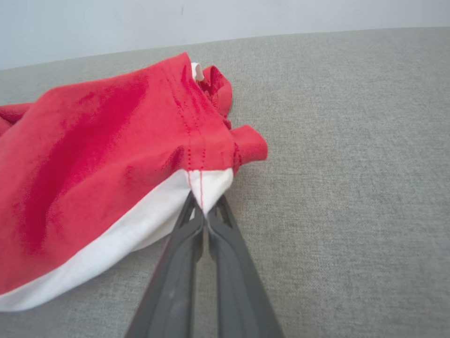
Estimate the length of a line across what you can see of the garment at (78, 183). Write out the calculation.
True size ≈ 9.4 cm
Edges: (56, 88), (100, 273)
Apparent size = sqrt((100 - 56)^2 + (273 - 88)^2) = 190 px
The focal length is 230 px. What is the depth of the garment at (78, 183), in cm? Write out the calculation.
Depth = focal length * true size / apparent size = 230 * 9.4 / 190 = 11.4 cm
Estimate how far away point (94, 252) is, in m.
0.107
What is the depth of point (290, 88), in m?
0.199
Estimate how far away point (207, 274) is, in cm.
11.8
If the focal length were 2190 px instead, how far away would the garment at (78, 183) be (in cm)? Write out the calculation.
Depth = focal length * true size / apparent size = 2190 * 9.4 / 190 = 108.3 cm
